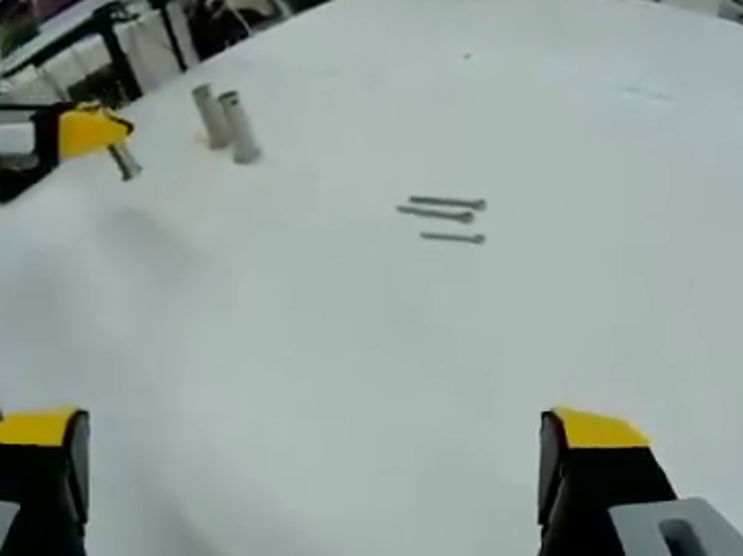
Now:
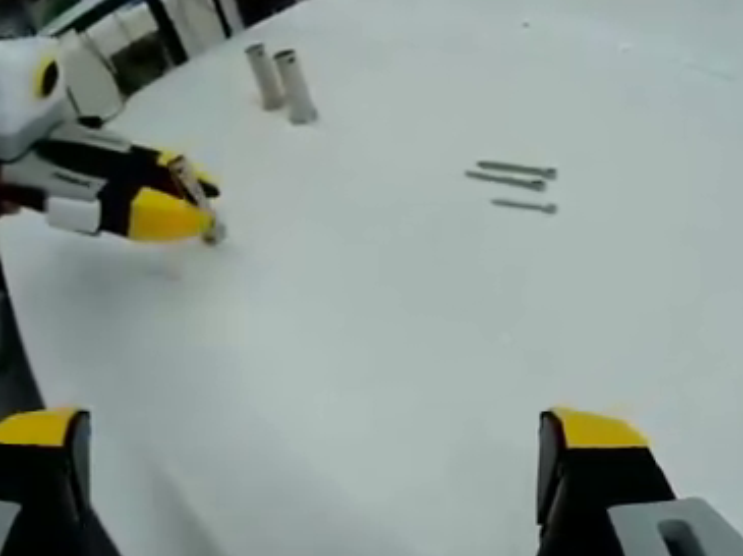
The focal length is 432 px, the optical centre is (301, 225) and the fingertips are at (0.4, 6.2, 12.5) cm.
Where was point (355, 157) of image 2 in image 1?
[295, 194]
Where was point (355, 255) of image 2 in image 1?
[293, 288]
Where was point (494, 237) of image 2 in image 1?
[431, 267]
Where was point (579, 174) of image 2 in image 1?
[510, 203]
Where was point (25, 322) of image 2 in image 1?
out of view
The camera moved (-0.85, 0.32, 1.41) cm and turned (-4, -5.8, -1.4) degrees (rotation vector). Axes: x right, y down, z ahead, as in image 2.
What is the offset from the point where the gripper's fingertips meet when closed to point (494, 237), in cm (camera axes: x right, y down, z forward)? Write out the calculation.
In image 1: (431, 267)
Lens distortion: too large to triangulate
Estimated depth ≈ 21.6 cm
Right of the camera ≈ 10.4 cm
Down from the camera ≈ 0.7 cm
Offset = (right, down, depth) - fingertips = (10.4, 0.7, 21.6) - (0.4, 6.2, 12.5) = (10.0, -5.5, 9.1) cm
Is that point where the fingertips would close? no
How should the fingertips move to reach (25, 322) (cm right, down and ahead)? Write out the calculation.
In image 1: out of view, so can't triangulate
Estimated depth ≈ 28.0 cm
Right of the camera ≈ -21.5 cm
Down from the camera ≈ 7.6 cm
Offset = (right, down, depth) - fingertips = (-21.5, 7.6, 28.0) - (0.4, 6.2, 12.5) = (-21.9, 1.4, 15.5) cm
Is that point where the fingertips would close? no
